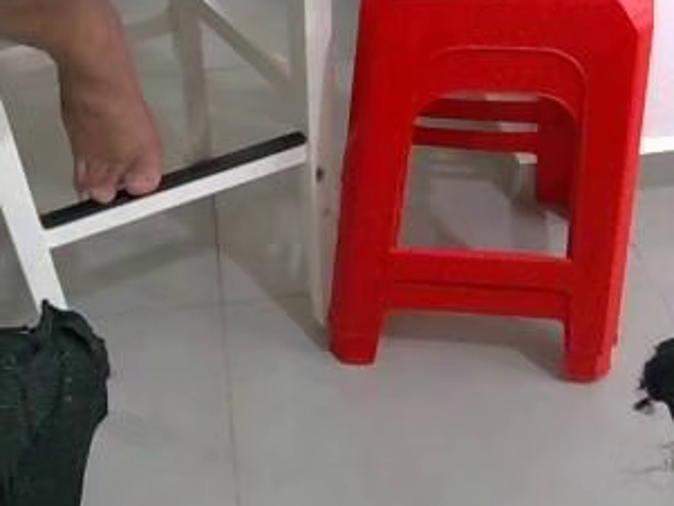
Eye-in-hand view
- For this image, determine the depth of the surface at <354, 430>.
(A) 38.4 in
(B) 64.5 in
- A
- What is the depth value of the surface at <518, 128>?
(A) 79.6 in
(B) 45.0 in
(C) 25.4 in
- B
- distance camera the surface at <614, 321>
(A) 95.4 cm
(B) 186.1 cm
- A
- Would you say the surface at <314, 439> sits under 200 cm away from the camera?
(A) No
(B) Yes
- B
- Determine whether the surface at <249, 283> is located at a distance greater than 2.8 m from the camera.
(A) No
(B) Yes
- A
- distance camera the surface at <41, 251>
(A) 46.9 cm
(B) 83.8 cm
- B
